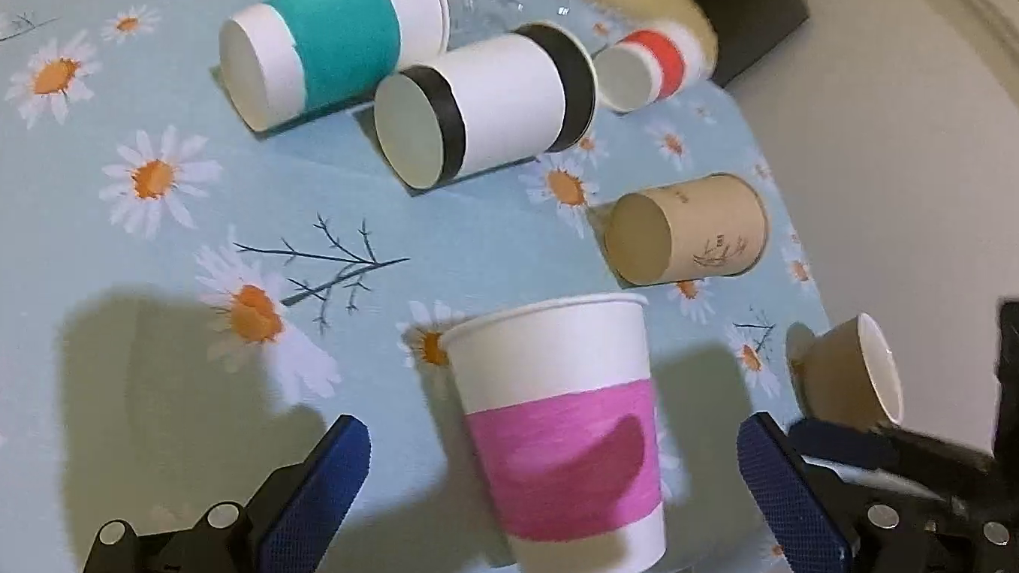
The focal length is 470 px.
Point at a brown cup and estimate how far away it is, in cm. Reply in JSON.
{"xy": [688, 239], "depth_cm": 23.5}
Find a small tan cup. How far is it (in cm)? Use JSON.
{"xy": [853, 375], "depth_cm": 29.6}
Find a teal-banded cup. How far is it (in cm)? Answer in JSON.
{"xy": [331, 44], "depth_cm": 14.9}
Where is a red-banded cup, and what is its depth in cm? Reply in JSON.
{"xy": [650, 67], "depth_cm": 31.1}
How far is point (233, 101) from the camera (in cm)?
16.0
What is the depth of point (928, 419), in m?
0.527
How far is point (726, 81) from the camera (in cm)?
91.5
